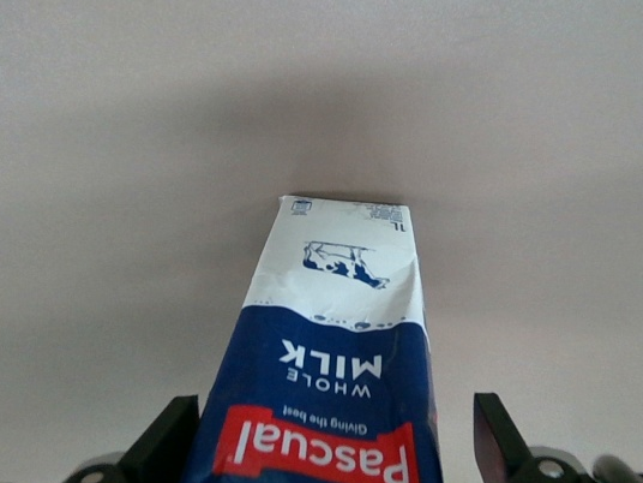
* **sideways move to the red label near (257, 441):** Left by 1.8 cm
